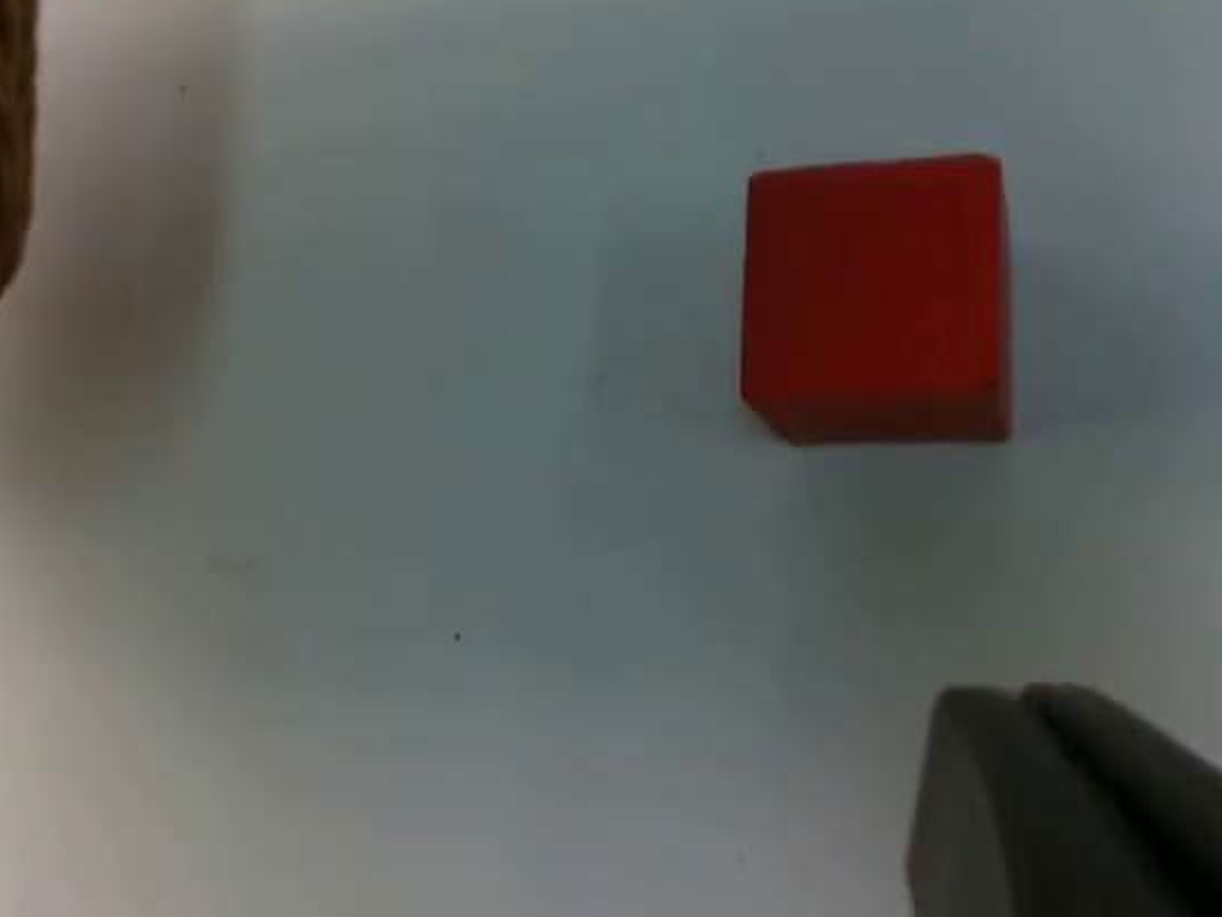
Quick one: depth of the cube?
(A) 27.6 cm
(B) 5.9 cm
(C) 59.7 cm
(D) 12.8 cm
A
Tell me the width of the cube in the real world.
(A) 5.1 cm
(B) 3.3 cm
A
